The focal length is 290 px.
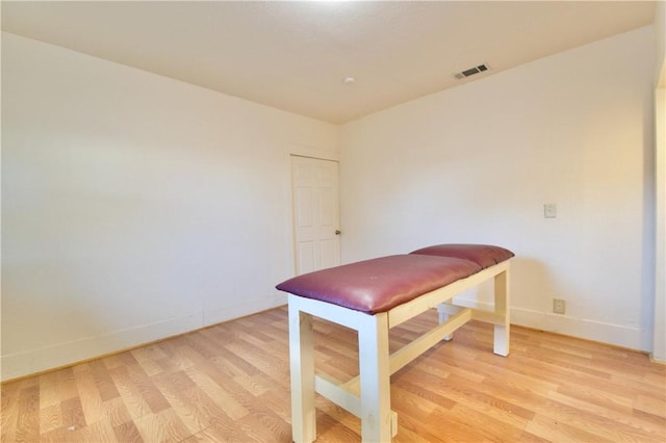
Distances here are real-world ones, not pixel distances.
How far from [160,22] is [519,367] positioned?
3.28 metres

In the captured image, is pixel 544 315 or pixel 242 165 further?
pixel 242 165

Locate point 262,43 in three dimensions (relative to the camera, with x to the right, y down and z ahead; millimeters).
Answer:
(-510, -1297, 2137)

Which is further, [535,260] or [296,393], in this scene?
[535,260]

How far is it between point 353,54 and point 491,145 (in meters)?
1.55

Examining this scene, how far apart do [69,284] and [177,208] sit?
966 millimetres

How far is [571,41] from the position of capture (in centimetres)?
224

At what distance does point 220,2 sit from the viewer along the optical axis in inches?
67.5

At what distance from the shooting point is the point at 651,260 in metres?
2.11

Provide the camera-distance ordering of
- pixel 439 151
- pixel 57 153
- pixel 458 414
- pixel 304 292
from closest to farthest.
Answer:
pixel 304 292, pixel 458 414, pixel 57 153, pixel 439 151

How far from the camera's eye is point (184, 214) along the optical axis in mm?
2812

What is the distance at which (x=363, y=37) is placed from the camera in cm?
210

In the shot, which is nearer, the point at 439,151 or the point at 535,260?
the point at 535,260

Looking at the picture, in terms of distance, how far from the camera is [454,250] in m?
2.03

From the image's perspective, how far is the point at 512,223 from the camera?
2697 mm

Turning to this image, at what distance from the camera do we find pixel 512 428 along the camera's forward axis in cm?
143

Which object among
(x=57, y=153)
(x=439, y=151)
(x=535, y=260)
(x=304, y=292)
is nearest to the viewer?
(x=304, y=292)

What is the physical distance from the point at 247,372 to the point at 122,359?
1089mm

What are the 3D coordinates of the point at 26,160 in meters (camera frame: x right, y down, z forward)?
(-2.15, -0.43, 2.06)

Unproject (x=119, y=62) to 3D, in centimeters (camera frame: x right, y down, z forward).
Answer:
(-175, -130, 241)

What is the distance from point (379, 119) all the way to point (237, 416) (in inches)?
132

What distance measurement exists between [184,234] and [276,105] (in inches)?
69.1

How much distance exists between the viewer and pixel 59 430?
5.05 ft
